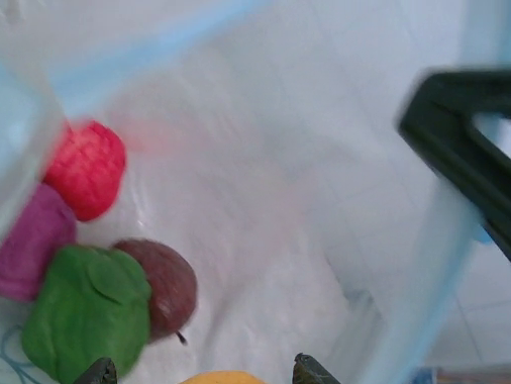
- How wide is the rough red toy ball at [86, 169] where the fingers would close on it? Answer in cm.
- about 4.7 cm
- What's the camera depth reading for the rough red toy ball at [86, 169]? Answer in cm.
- about 24.9 cm
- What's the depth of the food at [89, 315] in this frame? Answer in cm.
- about 20.6 cm
